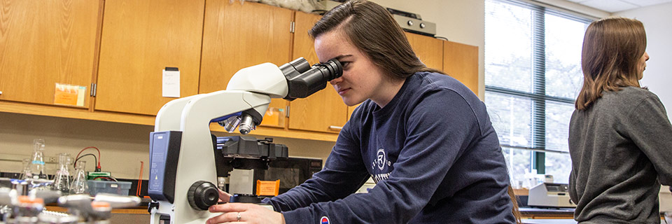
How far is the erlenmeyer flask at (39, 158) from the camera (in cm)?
291.0
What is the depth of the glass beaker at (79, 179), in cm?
276.8
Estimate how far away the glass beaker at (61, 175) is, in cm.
282.4
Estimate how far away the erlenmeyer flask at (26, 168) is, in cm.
283.4
